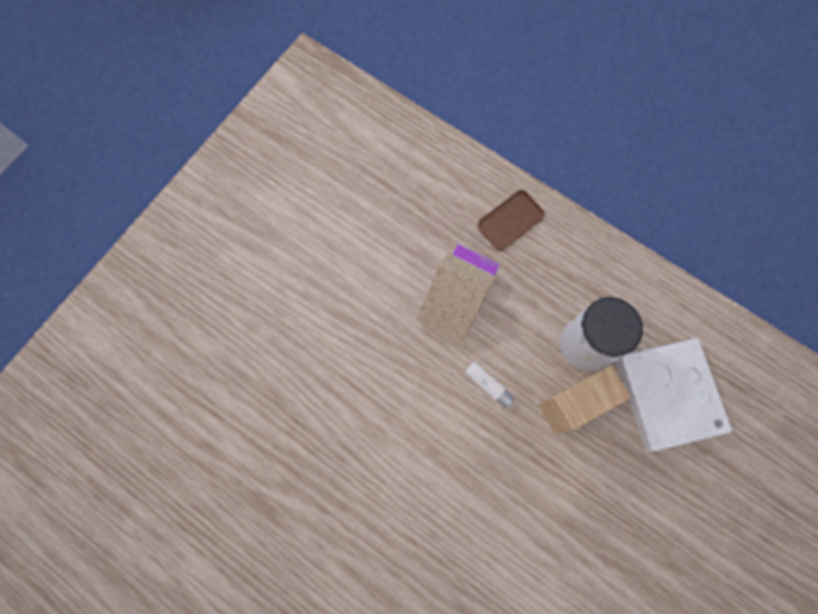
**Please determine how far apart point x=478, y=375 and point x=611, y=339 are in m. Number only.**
0.17

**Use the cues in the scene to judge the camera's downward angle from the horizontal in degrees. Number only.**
77

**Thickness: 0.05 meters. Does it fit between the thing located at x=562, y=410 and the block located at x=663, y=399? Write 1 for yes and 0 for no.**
0

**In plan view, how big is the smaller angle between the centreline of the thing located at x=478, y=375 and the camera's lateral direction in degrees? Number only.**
43

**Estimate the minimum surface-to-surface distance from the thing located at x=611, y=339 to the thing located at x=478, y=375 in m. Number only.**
0.08

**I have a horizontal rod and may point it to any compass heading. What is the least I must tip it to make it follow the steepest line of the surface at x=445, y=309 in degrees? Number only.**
49

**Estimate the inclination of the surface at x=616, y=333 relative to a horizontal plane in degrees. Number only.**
0

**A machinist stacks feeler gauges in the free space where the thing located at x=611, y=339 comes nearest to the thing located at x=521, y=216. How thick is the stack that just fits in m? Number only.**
0.12

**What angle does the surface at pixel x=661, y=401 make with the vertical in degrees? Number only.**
90

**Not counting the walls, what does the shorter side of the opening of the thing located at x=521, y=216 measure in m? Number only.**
0.05

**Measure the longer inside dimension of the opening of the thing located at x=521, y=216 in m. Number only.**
0.08

